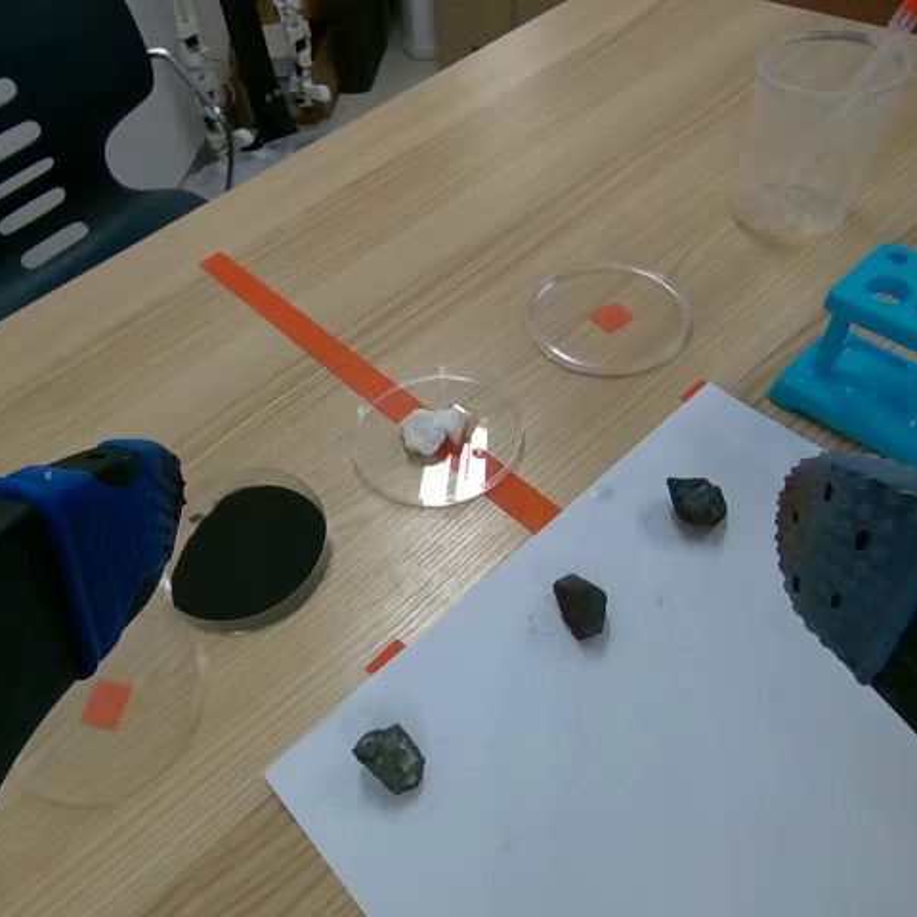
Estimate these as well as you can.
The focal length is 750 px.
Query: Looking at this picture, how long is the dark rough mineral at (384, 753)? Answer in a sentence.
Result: The object referred to as the dark rough mineral at (384, 753) is roughly 27 mm long.
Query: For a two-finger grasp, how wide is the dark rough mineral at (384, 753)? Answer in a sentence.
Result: The width across the dark rough mineral at (384, 753) works out to 19 mm.
